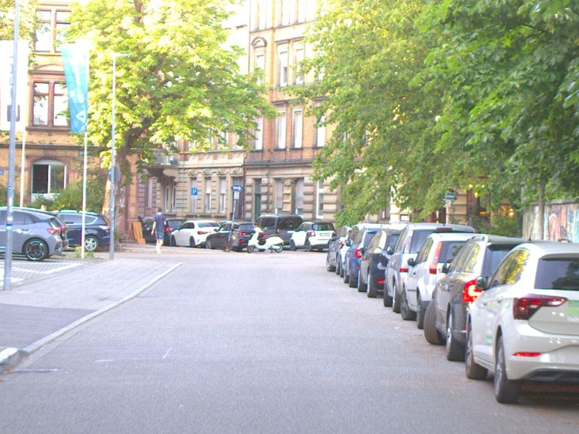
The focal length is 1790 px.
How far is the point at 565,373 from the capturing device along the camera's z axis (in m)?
15.3

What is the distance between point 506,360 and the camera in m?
16.0

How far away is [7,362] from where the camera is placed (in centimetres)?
1781

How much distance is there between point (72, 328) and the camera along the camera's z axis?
24.1 metres

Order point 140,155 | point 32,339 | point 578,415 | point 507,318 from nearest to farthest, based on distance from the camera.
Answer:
point 578,415, point 507,318, point 32,339, point 140,155

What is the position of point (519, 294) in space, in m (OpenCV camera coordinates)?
(2.07, 0.69, 16.19)

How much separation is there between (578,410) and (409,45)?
33.3 metres

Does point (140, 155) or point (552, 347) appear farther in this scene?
point (140, 155)

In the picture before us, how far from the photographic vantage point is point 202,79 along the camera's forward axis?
245 feet

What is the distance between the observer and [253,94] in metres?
74.9

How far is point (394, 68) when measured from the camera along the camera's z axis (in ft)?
158

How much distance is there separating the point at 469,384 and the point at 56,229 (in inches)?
1520

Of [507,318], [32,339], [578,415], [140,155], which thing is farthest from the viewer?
[140,155]

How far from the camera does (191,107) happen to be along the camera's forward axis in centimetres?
7370

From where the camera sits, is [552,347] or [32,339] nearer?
[552,347]

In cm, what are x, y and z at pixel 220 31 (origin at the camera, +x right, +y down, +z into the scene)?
(-281, -752, 7328)

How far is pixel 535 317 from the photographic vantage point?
15467 mm

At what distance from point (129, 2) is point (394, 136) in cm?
2736

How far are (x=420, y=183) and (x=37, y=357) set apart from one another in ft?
102

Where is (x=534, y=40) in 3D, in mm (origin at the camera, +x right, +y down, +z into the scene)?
(3516, -2524, 25792)

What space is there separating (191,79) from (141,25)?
3.22 meters

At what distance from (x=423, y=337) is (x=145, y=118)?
5296 cm
